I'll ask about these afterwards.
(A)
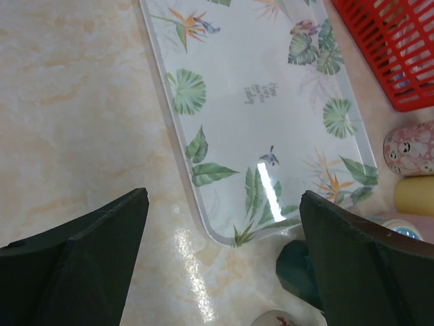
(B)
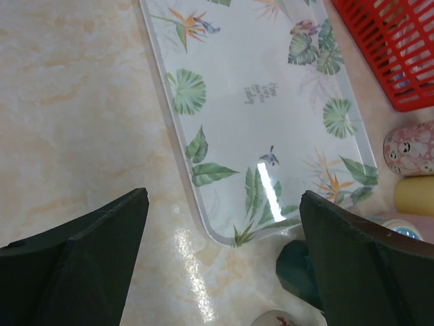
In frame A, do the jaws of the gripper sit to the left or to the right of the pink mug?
left
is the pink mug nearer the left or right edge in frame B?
right
